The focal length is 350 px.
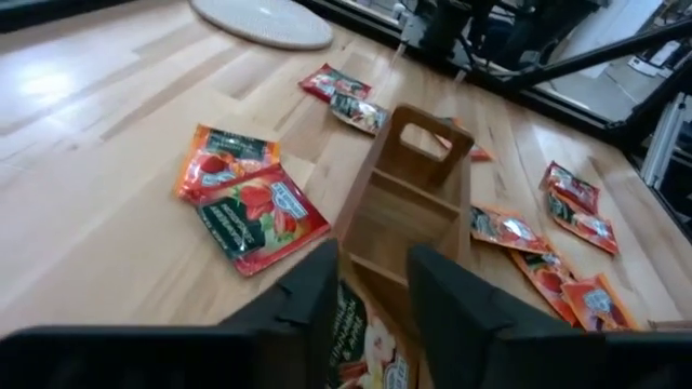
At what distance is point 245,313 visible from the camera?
6.1 centimetres

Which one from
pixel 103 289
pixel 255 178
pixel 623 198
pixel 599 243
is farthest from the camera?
pixel 623 198

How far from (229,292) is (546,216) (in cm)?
32.0

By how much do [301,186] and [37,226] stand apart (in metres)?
0.157

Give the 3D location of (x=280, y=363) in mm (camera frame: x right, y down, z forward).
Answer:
(-8, 19, 41)

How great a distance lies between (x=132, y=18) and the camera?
0.371m

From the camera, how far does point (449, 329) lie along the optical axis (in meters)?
0.076

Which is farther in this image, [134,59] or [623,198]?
[623,198]

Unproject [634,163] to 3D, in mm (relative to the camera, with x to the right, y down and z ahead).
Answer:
(470, -57, 569)

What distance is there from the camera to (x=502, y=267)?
28.0 cm

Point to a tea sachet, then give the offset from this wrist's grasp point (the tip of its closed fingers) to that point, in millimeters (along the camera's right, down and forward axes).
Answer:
(362, 346), offset (-4, 43, 38)

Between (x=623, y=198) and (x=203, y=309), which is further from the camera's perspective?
(x=623, y=198)

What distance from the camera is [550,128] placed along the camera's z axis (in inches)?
22.40

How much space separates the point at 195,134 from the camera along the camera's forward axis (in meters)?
0.264

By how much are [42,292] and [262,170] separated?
141 millimetres

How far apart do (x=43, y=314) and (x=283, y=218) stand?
127 millimetres

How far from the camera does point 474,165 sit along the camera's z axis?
387 millimetres

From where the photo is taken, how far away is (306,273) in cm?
7.9
